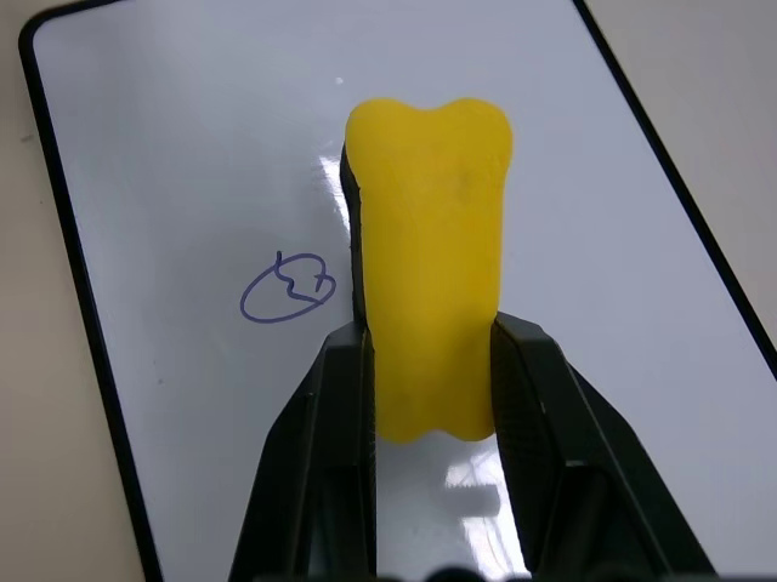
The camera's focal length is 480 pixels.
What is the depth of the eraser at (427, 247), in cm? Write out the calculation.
Physical span ≈ 6.2 cm
Edges: (427, 108), (427, 432)
Apparent span = 432 − 108 = 324 px
Depth = focal length × physical span / apparent span = 480 × 6.2 / 324 = 9.2 cm
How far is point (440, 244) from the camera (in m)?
0.090
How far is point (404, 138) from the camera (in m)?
0.089
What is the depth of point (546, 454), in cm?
6.6
